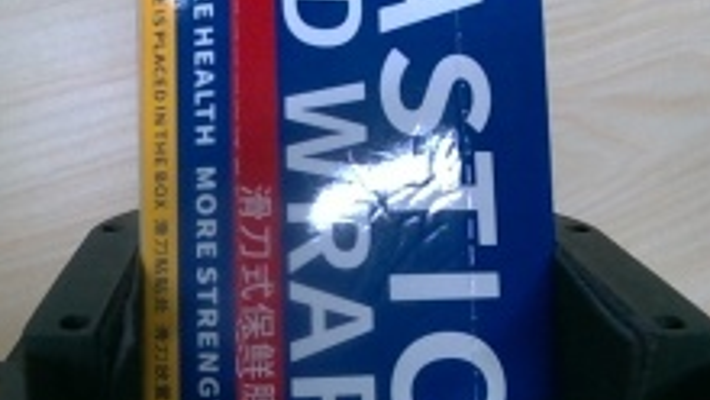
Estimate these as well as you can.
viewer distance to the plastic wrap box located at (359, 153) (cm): 8.9
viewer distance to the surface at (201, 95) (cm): 8.6
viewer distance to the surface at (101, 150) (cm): 23.4
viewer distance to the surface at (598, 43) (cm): 29.3
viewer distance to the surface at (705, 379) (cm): 7.6
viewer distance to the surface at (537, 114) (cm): 9.5
